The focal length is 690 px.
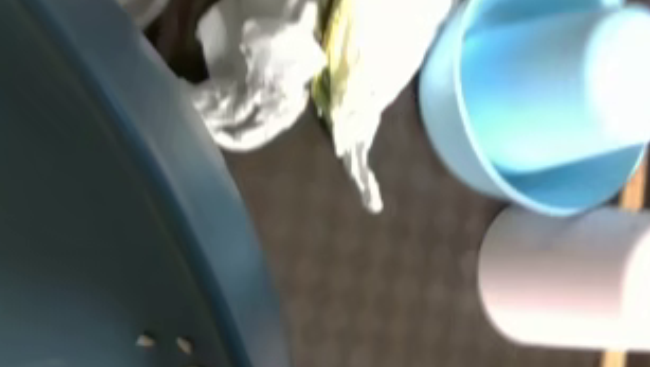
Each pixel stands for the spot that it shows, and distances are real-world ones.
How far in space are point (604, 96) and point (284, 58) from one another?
0.128 meters

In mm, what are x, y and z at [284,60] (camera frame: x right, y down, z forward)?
(-15, -44, 247)

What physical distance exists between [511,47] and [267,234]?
0.134 metres

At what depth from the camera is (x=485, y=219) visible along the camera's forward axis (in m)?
0.355

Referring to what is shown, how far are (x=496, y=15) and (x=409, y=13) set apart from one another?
2.37 inches

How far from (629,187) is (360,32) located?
0.681ft

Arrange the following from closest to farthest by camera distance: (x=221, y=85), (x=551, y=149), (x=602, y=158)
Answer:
(x=221, y=85) < (x=551, y=149) < (x=602, y=158)

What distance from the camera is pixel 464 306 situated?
346mm

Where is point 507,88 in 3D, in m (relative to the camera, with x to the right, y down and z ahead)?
(0.079, -0.041, 0.305)

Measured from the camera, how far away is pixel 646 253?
0.285 metres

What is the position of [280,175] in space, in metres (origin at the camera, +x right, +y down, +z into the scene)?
(-0.020, -0.004, 0.304)

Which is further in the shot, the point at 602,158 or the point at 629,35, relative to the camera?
the point at 602,158

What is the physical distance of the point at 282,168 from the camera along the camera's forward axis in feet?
0.999

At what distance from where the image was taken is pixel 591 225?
31.0 cm

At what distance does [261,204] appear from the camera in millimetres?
299

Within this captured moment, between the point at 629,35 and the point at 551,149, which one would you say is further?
the point at 551,149

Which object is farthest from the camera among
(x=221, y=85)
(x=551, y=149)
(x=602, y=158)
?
(x=602, y=158)

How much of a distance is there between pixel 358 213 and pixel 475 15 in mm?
106

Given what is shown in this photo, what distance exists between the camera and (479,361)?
1.141 ft

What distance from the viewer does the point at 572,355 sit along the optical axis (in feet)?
1.238

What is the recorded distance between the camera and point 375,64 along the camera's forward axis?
0.936 feet

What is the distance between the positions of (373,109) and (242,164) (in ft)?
0.199
